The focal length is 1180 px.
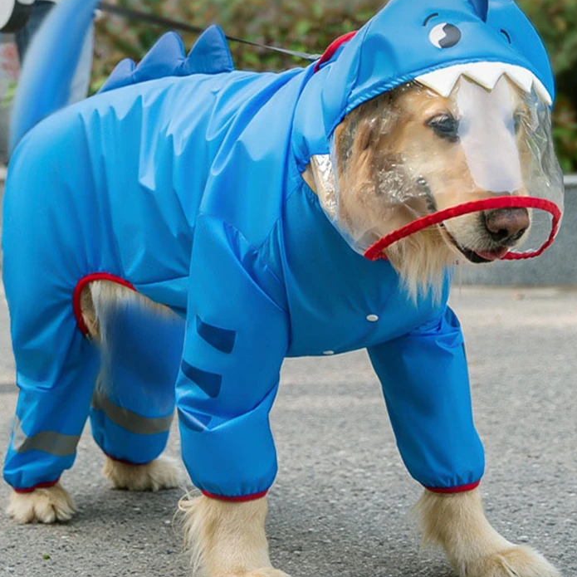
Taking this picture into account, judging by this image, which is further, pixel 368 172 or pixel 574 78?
pixel 574 78

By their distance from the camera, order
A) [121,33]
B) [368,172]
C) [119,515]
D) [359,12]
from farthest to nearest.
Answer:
[121,33] → [359,12] → [119,515] → [368,172]

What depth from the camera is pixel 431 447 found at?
261cm

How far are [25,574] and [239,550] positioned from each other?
0.59 metres

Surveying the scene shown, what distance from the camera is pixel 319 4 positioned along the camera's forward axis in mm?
6010

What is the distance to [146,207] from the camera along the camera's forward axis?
275 cm

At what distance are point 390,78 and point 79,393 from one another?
4.63ft

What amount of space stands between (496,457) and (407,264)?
5.16ft

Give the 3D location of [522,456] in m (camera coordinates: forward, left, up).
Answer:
(3.69, -0.73, -0.52)

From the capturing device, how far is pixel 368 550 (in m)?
2.90

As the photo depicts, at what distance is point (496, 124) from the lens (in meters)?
2.06

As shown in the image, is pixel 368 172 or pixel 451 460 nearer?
pixel 368 172

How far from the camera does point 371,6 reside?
6.22 meters

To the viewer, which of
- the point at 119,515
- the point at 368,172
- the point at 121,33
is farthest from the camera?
the point at 121,33

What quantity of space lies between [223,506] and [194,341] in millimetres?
360

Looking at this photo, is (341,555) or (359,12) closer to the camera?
(341,555)

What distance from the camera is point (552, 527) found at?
303 cm

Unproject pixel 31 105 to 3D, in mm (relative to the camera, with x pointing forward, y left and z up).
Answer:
(3328, 720, 515)

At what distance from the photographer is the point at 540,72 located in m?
2.16

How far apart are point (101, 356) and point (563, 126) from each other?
4.60 m

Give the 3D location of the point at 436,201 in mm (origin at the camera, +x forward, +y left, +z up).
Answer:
(2085, -260, 154)

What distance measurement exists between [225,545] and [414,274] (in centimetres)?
74

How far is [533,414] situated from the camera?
4181 mm
